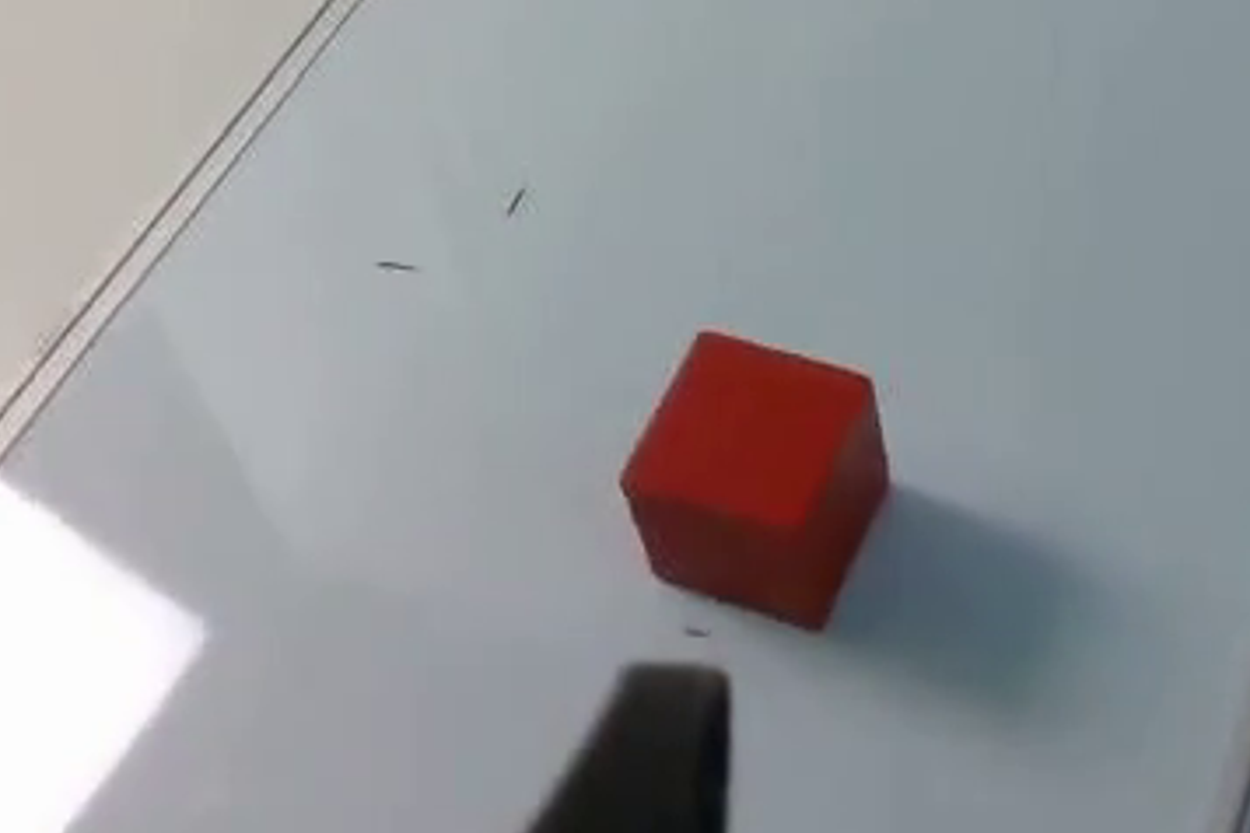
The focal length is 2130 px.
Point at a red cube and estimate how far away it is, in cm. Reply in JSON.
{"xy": [761, 470], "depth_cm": 52.6}
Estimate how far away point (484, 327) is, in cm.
64.1
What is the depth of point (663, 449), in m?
0.534
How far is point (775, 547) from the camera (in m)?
0.524
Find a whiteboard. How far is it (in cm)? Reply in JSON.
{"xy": [1066, 138], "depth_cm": 65.3}
